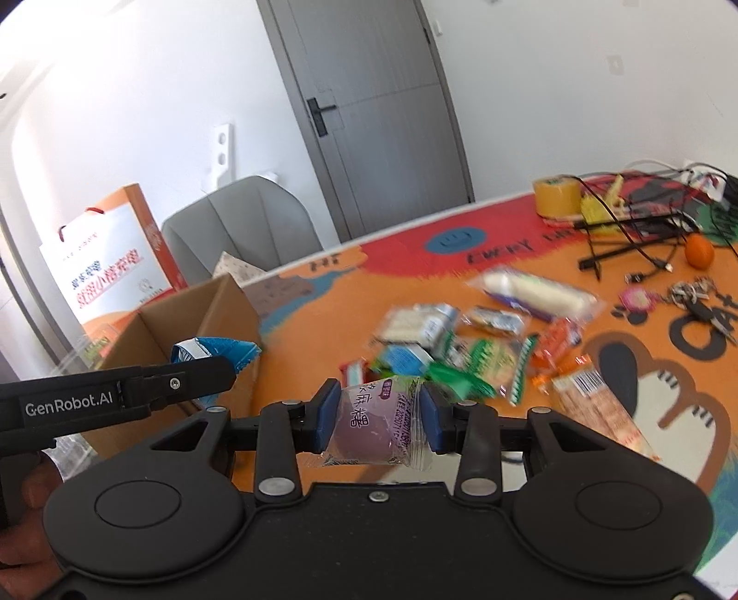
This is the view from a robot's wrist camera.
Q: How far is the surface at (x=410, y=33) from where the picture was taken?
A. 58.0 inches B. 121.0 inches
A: A. 58.0 inches
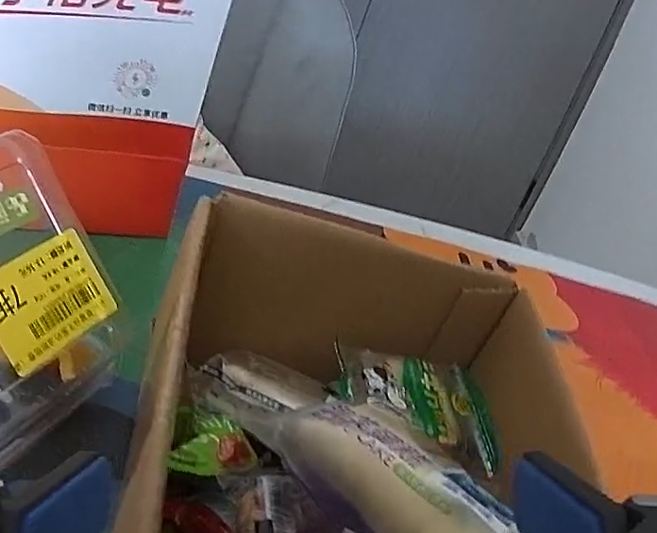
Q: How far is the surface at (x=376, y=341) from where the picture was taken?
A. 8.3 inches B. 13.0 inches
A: B. 13.0 inches
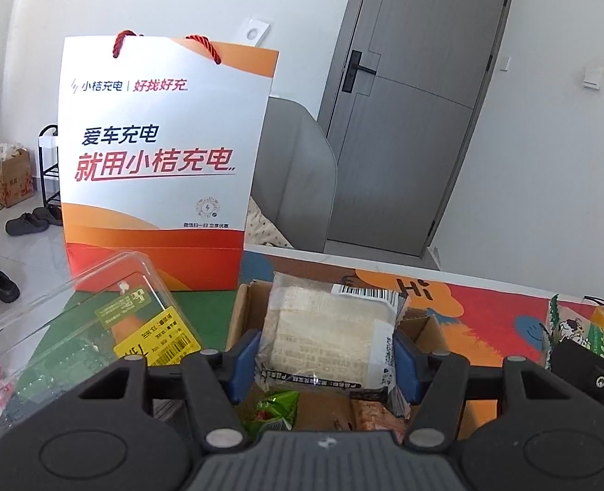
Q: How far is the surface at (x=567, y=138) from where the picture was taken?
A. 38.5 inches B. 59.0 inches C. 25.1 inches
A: A. 38.5 inches
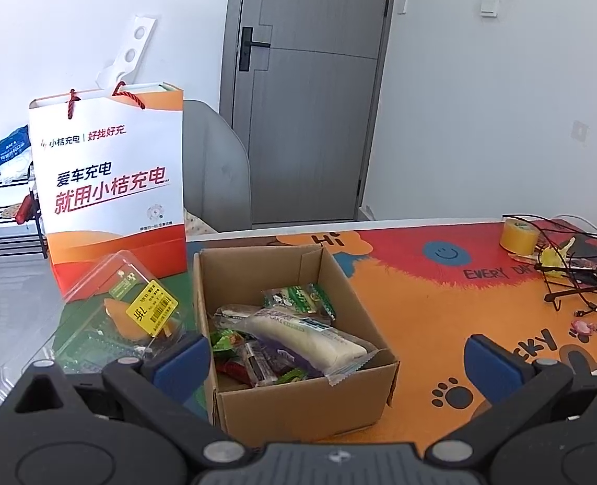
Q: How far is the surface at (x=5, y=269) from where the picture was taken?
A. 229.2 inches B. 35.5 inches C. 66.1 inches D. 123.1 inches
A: C. 66.1 inches
